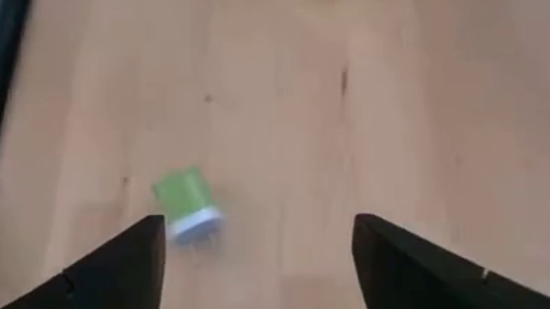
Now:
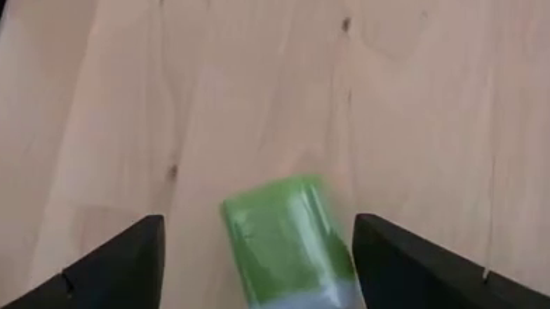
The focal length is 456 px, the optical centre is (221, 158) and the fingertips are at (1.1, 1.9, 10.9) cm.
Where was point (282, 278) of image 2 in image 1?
[182, 209]
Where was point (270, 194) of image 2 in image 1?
[175, 176]
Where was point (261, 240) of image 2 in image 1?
[173, 196]
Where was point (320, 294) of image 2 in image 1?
[199, 213]
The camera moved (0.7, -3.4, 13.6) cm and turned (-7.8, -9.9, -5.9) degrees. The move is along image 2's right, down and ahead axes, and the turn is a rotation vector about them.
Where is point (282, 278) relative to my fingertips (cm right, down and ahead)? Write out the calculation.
In image 1: (182, 209)
Lens distortion: small
Corrected for the turn = (182, 209) rotated by (7.8, 9.9, 5.9) degrees = (259, 146)
Parallax in y = 146 - 278 = -132 px
Pixels from centre = 146 - 158 = -12 px
Depth = (focal length * move down - pixels from centre * move ahead) / parallax = (456 * (-3.4) - (-12) * 13.6) / (-132) = (-1550.4 - (-163.2)) / (-132) = -1387.2 / (-132) = 10.5 cm
Right of the camera = (x - centre x) * depth / focal length = (282 - 221) * 10.5 / 456 = 1.4 cm
Down from the camera = (y - centre y) * depth / focal length = (278 - 158) * 10.5 / 456 = 2.8 cm
From the fingertips = (right, down, depth) - fingertips = (1.4, 2.8, 10.5) - (1.1, 1.9, 10.9) = (0.3, 0.9, -0.4) cm
Between the fingers? yes
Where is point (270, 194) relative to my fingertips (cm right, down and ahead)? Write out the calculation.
In image 1: (175, 176)
Lens distortion: small
Corrected for the turn = (175, 176) rotated by (7.8, 9.9, 5.9) degrees = (256, 113)
Parallax in y = 113 - 194 = -81 px
Pixels from centre = 113 - 158 = -45 px
Depth = (focal length * move down - pixels from centre * move ahead) / parallax = (456 * (-3.4) - (-45) * 13.6) / (-81) = (-1550.4 - (-612)) / (-81) = -938.4 / (-81) = 11.6 cm
Right of the camera = (x - centre x) * depth / focal length = (270 - 221) * 11.6 / 456 = 1.2 cm
Down from the camera = (y - centre y) * depth / focal length = (194 - 158) * 11.6 / 456 = 0.9 cm
From the fingertips = (right, down, depth) - fingertips = (1.2, 0.9, 11.6) - (1.1, 1.9, 10.9) = (0.1, -1.0, 0.7) cm
Between the fingers? maybe
